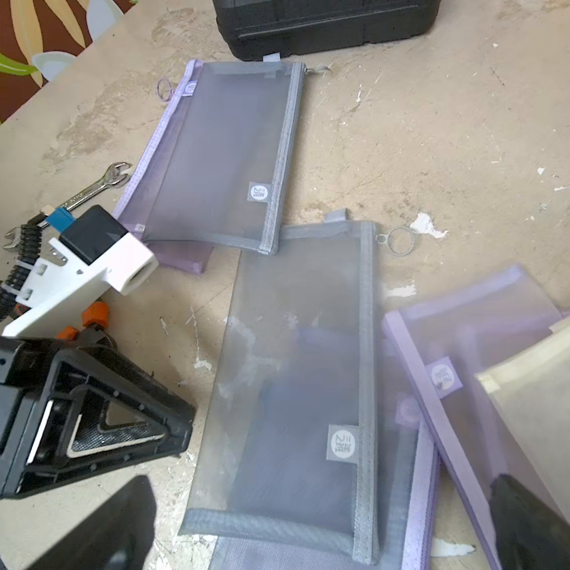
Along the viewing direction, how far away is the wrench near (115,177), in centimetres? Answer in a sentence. The estimated depth of the wrench near (115,177) from the camera is 37.7cm.
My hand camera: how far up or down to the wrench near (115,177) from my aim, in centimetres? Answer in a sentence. In the end effector frame, the vertical misalignment between the approach axis and the wrench near (115,177) is 3.4cm up.
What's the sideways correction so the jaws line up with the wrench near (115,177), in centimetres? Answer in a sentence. I need to move sideways to line up with the wrench near (115,177), and the move is 23.0cm to the left.
